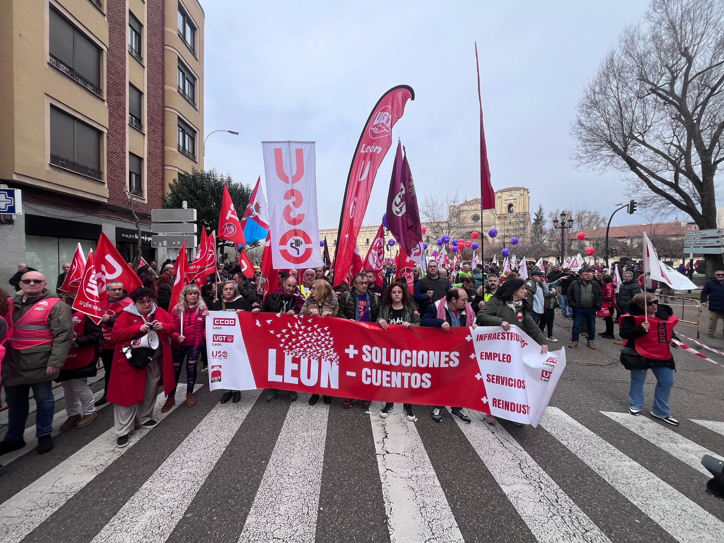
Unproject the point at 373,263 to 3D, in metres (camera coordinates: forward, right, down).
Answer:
(8.85, 0.30, -0.20)

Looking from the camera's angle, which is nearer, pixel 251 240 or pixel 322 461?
pixel 322 461

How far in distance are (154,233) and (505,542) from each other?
1394cm

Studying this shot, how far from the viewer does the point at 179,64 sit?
20.5 metres

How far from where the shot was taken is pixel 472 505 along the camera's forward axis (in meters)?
2.65

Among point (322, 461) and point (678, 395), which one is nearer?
point (322, 461)

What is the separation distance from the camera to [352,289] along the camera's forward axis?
5238mm

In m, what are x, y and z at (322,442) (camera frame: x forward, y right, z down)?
(3.57, -0.43, 1.86)

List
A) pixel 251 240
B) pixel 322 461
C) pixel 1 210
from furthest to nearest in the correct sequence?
pixel 251 240 → pixel 1 210 → pixel 322 461

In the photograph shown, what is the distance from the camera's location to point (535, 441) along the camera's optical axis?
3654 mm

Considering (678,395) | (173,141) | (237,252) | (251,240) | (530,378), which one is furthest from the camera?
(173,141)

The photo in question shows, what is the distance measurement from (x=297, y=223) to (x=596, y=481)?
4596mm

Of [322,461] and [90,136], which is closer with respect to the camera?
[322,461]

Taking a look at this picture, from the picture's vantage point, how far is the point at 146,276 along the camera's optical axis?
690cm

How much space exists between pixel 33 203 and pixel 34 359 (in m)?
11.6

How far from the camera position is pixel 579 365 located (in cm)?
652

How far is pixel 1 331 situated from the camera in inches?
117

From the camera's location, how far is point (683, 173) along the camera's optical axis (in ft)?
55.1

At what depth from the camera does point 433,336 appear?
14.1ft

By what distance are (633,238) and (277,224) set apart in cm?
6199

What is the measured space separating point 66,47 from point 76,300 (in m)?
14.1

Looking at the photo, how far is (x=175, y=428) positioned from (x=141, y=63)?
66.7ft

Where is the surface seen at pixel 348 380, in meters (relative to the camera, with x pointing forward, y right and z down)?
(4.47, -0.18, 1.48)
